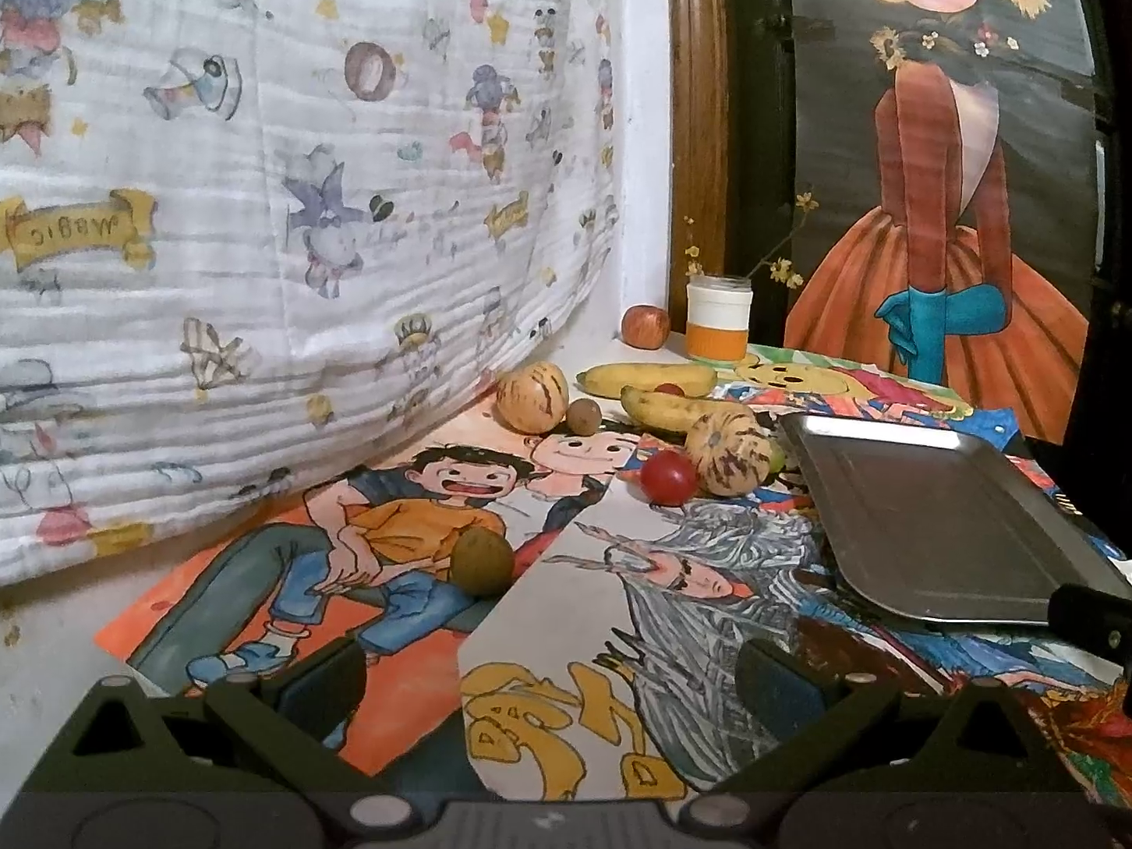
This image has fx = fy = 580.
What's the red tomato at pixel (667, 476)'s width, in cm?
about 3.2 centimetres
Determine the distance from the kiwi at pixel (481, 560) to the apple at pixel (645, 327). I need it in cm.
about 58.0 centimetres
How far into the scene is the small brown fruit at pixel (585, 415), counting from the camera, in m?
about 0.422 metres
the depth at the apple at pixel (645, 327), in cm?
about 73.2 centimetres
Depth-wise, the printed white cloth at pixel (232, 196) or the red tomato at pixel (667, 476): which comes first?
the printed white cloth
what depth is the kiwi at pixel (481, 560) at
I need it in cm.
about 23.5 centimetres
